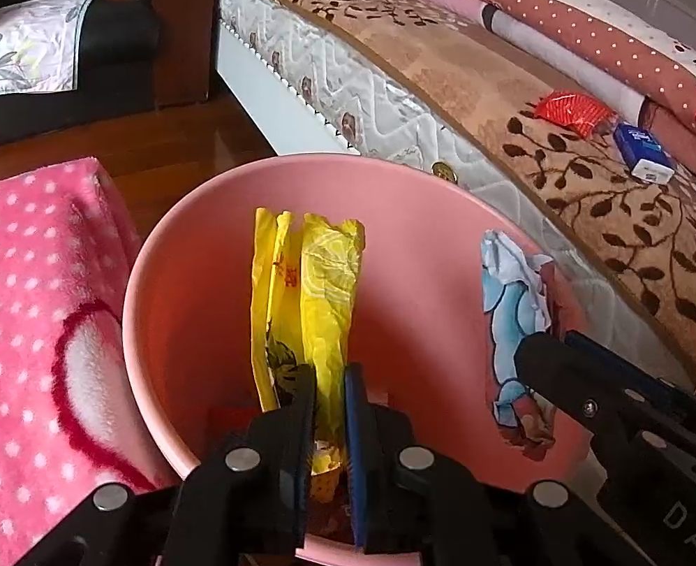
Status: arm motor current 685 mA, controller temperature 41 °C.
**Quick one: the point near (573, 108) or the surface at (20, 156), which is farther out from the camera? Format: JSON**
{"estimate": "surface at (20, 156)"}

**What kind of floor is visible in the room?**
The floor is brown and looks like polished wood.

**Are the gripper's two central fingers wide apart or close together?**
The two fingers are close together, with only a narrow gap between them.

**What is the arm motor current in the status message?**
685 mA

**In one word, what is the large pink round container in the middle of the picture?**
Bin

